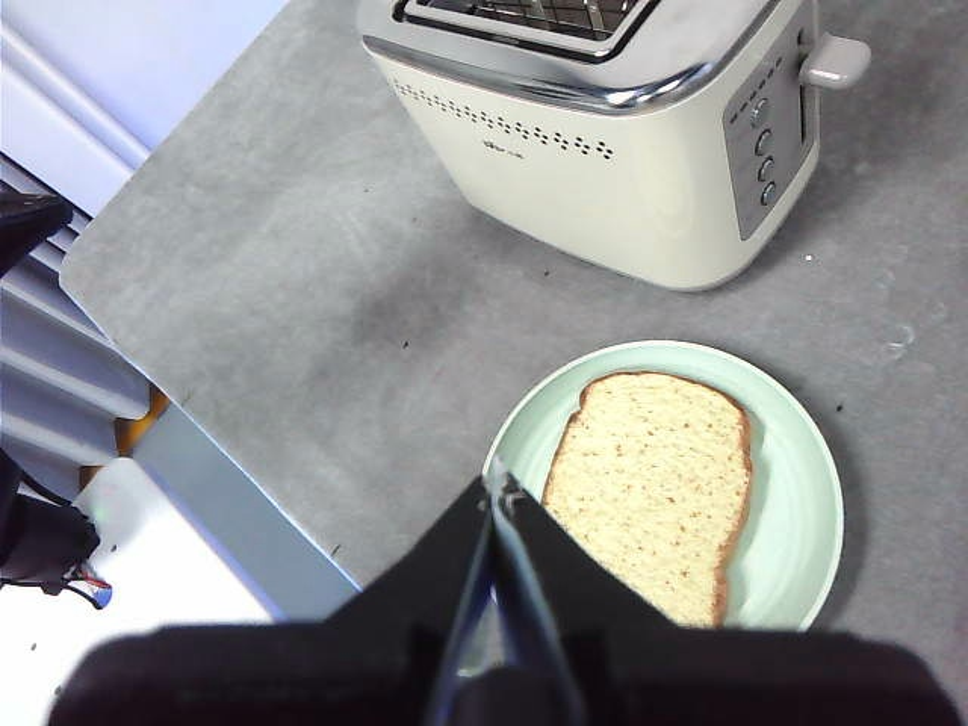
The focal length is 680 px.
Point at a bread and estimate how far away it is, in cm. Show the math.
Location: (651, 475)
Endpoints: (549, 472), (745, 514)
Size in pixels = sqrt((745 - 549)^2 + (514 - 472)^2) = 200 px
Real size ≈ 11.2 cm
Depth = focal length * real size / size in pixels = 680 * 11.2 / 200 = 38.1 cm
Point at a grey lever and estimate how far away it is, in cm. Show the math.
Location: (838, 61)
Endpoints: (808, 56), (865, 70)
Size in pixels = sqrt((865 - 808)^2 + (70 - 56)^2) = 59 px
Real size ≈ 2.8 cm
Depth = focal length * real size / size in pixels = 680 * 2.8 / 59 = 32.3 cm
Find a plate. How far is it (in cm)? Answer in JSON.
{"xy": [781, 570], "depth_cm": 35.5}
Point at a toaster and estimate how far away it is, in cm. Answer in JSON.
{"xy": [640, 135], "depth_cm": 32.1}
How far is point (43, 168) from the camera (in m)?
1.282
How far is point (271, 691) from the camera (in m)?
0.053
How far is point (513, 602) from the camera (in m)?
0.103
